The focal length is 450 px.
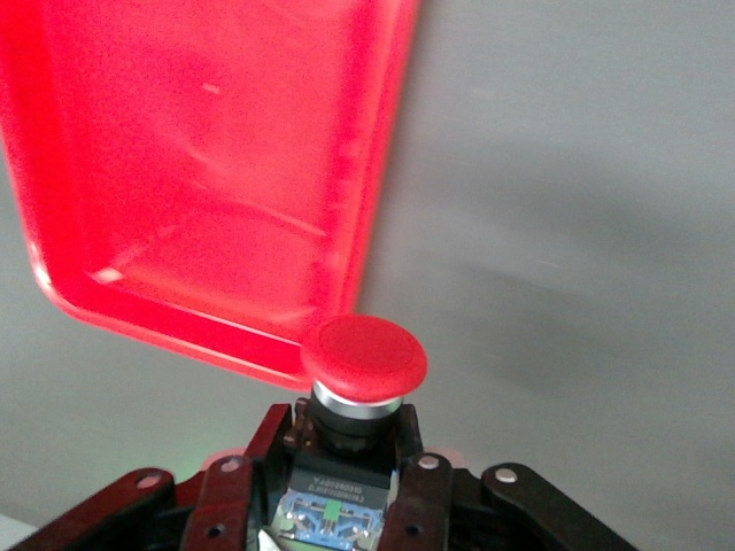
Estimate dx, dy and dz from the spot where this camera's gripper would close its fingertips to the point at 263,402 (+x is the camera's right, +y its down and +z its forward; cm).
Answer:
(-9.4, 5.6, 26.7)

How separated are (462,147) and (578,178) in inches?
2.87

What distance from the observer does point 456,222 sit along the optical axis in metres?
0.300

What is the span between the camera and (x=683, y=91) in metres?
0.237

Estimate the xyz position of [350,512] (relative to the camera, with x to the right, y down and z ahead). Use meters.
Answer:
(-0.006, 0.065, 0.123)

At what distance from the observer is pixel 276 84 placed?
0.281 meters

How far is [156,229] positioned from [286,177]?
0.419ft

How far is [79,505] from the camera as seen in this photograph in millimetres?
101

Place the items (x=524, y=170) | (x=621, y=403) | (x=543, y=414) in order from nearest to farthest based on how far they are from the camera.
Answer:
1. (x=524, y=170)
2. (x=621, y=403)
3. (x=543, y=414)

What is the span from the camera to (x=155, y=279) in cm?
38.5

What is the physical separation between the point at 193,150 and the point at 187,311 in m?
0.145

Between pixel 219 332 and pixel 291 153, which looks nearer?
pixel 291 153

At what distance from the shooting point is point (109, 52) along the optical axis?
296mm

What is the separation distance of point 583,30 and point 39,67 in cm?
35.1

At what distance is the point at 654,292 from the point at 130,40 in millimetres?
383

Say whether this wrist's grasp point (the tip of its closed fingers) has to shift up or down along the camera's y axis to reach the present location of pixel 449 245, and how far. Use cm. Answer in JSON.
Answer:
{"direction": "up", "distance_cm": 8.7}

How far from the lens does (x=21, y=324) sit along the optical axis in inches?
18.06

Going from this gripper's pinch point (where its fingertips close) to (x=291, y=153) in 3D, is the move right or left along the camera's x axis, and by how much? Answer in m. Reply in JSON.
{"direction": "left", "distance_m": 0.044}

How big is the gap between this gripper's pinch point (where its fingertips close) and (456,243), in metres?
0.182

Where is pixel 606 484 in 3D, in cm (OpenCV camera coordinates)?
(20.4, 17.7, 38.2)

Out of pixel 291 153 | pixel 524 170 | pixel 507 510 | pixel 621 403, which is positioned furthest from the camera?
pixel 621 403

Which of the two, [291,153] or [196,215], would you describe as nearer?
[291,153]

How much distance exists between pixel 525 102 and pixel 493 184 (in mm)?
51

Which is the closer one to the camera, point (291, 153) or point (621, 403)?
point (291, 153)

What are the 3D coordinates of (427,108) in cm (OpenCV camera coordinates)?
(3.4, -10.4, 26.9)

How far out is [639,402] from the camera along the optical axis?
33.6 cm

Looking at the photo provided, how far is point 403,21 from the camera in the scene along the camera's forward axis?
24.7 cm
